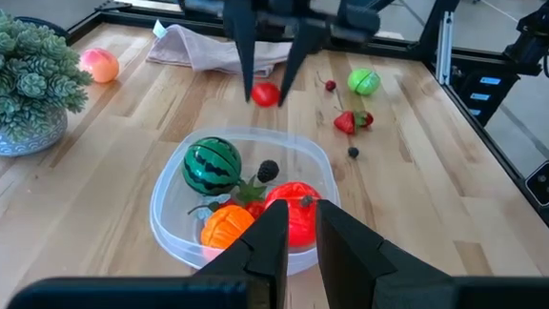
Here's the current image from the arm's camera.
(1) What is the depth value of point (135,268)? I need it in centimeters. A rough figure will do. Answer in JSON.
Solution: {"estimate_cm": 27}
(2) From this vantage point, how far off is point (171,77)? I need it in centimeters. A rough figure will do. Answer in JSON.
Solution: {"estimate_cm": 55}
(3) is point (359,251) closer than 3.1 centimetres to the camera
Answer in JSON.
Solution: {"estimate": false}
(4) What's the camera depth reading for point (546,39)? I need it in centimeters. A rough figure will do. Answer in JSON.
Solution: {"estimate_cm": 66}
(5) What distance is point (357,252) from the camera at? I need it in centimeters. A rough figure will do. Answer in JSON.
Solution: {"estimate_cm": 7}
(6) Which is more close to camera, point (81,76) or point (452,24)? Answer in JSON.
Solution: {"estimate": "point (81,76)"}
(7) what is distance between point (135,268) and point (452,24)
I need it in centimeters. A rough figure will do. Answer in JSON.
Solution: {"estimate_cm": 74}
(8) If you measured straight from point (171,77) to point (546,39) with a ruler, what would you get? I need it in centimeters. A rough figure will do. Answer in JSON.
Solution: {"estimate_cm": 79}
